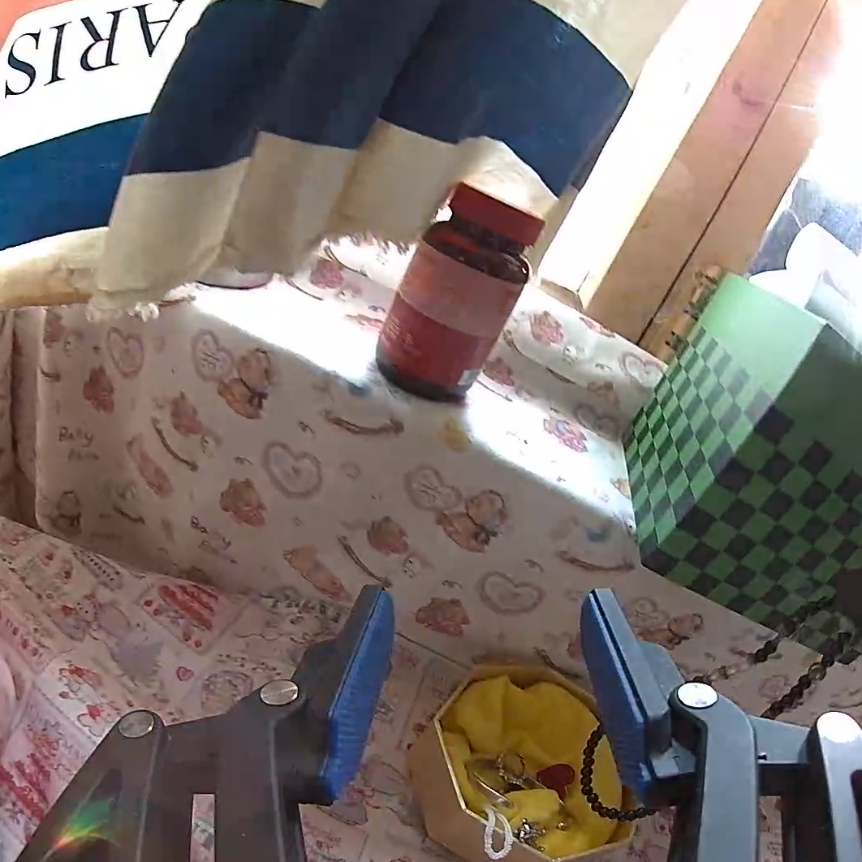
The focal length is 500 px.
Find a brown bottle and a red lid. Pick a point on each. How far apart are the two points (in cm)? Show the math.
Brown bottle: pixel (460, 288), depth ≈ 21.3 cm
Red lid: pixel (469, 204), depth ≈ 19.9 cm
Gap in the image plane ≈ 3.7 cm
Depth gap = 21.3 − 19.9 = 1.4 cm
Total distance = √(gap in the image plane² + depth gap²) = √(3.7² + 1.4²) = 4.0 cm
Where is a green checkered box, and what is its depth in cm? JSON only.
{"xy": [776, 460], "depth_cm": 17.8}
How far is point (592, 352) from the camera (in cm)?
31.6
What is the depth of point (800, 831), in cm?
5.0
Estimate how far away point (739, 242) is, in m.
0.305
